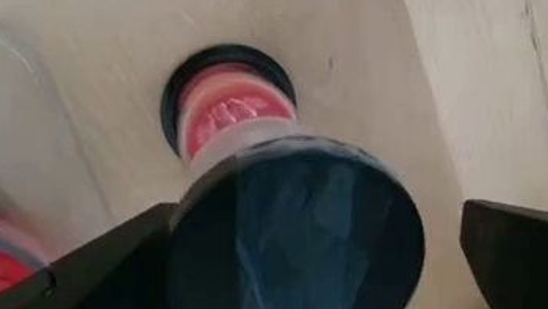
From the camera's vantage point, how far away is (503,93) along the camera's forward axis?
20.0 centimetres

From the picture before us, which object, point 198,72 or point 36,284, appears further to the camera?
point 198,72

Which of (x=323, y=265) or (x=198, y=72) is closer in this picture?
(x=323, y=265)

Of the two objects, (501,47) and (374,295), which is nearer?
(374,295)

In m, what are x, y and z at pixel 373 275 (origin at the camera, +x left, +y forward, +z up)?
(-0.018, 0.091, -0.021)

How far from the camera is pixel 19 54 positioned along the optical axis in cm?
15.9

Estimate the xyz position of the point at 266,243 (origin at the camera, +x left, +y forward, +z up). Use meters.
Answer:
(0.001, 0.086, -0.015)

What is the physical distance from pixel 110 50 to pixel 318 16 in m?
0.070

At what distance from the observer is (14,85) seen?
162 mm

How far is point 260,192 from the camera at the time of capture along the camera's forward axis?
8.3cm

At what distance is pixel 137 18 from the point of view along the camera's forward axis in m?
0.162

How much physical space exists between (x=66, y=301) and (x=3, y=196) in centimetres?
12.7

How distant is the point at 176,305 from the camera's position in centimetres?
8.8

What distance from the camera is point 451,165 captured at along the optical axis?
0.207m

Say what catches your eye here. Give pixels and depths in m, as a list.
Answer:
- dark cap (298, 250): 0.087 m

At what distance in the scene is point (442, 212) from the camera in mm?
215

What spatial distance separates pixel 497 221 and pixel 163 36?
11.7 centimetres
